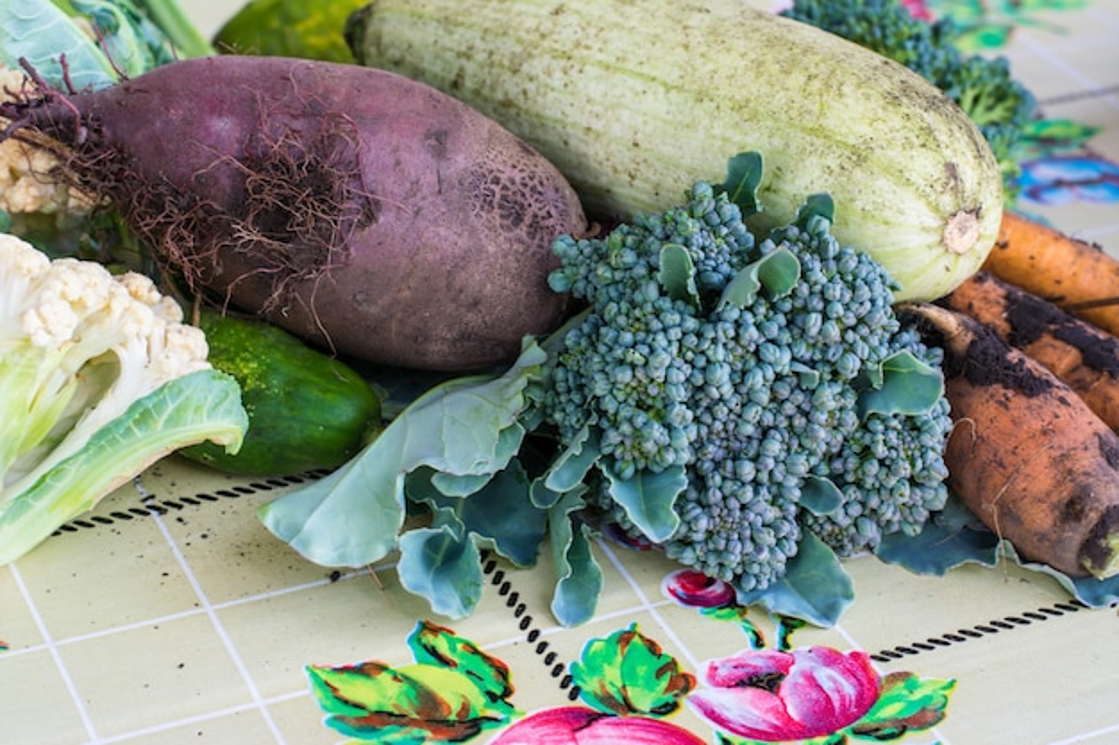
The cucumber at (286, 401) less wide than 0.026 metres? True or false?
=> false
